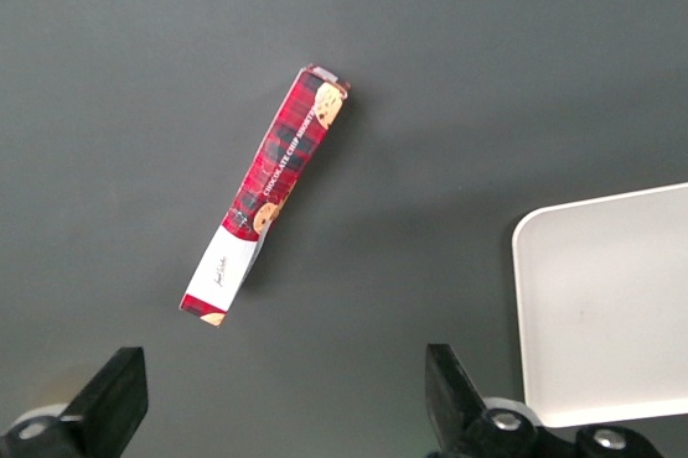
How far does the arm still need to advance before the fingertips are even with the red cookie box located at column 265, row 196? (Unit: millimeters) 223
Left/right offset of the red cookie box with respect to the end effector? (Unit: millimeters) left: 27
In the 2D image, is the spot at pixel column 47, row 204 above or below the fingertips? above
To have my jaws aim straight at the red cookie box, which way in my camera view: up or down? up
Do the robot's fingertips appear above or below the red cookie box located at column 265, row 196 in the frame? below
